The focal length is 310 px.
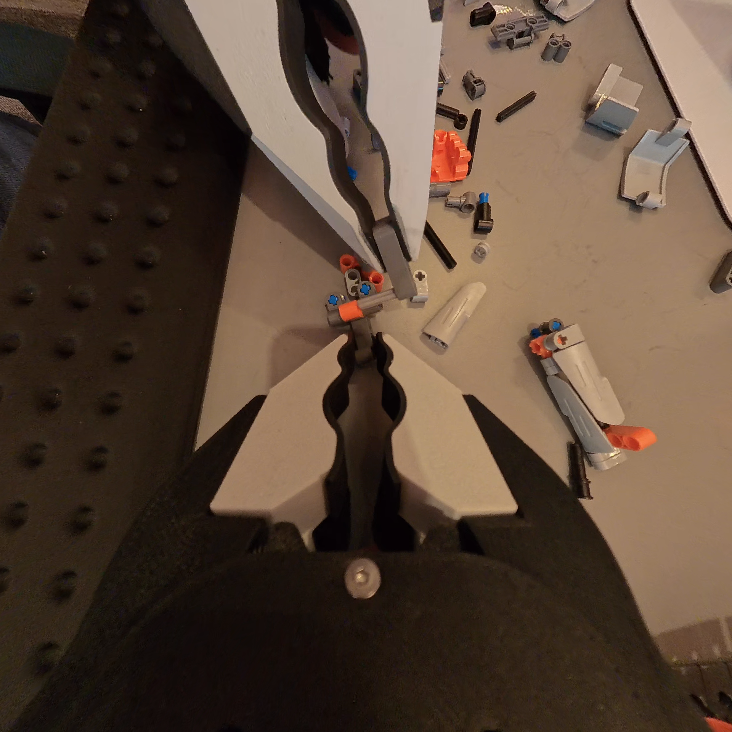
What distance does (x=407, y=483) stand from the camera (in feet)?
0.226

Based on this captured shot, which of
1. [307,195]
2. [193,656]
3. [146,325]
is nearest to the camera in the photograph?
[193,656]

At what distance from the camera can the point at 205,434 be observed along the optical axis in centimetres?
14.3

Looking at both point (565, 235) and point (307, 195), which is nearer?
point (307, 195)

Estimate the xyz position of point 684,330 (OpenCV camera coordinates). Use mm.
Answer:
(169, -19, 163)

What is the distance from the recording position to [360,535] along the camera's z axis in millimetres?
135

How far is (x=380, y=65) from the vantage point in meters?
0.086

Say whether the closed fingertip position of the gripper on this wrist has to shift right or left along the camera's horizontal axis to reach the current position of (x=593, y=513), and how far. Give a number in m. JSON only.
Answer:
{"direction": "right", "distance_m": 0.104}

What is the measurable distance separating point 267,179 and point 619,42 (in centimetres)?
25.9

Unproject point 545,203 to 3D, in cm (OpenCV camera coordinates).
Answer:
(10.4, -9.4, 17.9)

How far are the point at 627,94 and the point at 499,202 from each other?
0.119 m

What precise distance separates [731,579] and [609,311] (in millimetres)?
130

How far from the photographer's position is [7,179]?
0.199 meters

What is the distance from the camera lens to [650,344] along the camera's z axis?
0.161m

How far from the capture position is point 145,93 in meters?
0.160

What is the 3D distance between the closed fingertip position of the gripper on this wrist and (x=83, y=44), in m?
0.221

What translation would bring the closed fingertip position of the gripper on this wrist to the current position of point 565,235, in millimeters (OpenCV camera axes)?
(112, -59, 22)

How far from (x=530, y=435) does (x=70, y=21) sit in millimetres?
2216

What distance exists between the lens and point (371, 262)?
124mm

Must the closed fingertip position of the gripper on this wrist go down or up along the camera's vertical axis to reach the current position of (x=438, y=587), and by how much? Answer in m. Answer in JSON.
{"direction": "down", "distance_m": 0.050}

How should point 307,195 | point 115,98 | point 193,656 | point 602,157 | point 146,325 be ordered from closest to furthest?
point 193,656
point 307,195
point 146,325
point 115,98
point 602,157

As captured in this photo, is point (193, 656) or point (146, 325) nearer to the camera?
point (193, 656)

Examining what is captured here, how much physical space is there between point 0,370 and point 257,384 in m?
0.099

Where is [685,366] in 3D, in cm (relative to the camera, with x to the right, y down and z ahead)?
(16.5, 0.0, 15.8)

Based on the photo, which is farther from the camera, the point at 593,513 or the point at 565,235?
the point at 565,235

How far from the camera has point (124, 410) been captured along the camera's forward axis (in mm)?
124

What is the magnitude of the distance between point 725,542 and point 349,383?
18.5 cm
